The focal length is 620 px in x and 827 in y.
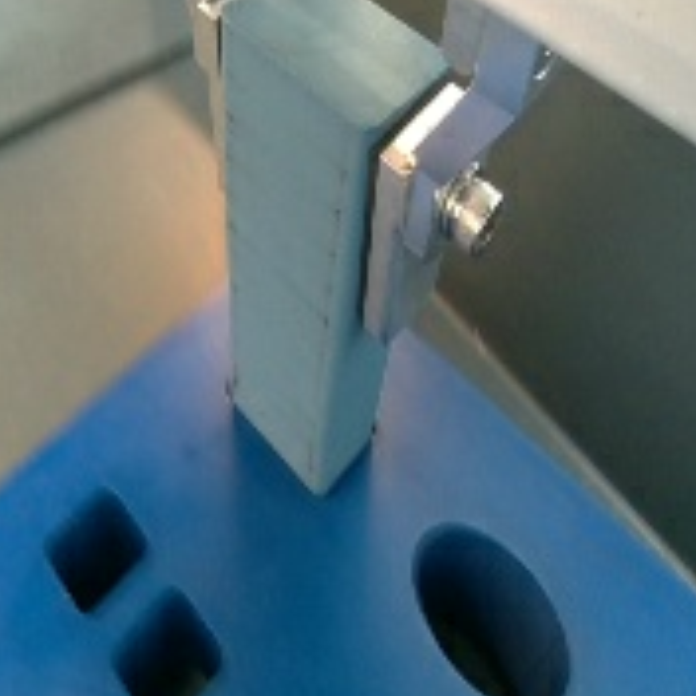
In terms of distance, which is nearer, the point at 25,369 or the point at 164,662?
the point at 164,662

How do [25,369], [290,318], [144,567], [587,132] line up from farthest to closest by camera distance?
[25,369] → [587,132] → [144,567] → [290,318]

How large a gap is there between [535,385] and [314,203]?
17.1 cm

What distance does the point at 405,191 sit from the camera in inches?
4.11

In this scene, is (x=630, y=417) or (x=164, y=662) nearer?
(x=164, y=662)

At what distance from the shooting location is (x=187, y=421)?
0.614ft

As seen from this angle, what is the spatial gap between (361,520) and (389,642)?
0.027 m

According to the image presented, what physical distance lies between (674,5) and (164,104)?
0.320m

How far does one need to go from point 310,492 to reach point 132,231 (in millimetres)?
167

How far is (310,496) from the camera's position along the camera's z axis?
17.9 centimetres

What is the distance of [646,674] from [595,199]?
0.123 metres

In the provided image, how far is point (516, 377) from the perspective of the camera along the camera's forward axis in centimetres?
27.0

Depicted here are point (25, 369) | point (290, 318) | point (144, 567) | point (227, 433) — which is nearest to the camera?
point (290, 318)

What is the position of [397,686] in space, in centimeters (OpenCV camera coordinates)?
(1.2, 6.4, 15.5)

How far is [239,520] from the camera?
6.81 inches

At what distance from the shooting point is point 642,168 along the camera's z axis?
0.217 metres

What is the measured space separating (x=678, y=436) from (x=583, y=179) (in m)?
0.076

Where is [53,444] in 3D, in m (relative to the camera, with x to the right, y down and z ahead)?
(-0.089, 0.022, 0.178)

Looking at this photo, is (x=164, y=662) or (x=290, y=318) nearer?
(x=290, y=318)

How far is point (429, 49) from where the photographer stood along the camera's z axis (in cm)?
11.4

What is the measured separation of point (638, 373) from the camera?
233 mm

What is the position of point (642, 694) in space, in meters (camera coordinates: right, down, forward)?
(0.074, 0.065, 0.161)

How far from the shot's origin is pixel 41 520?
16.6cm
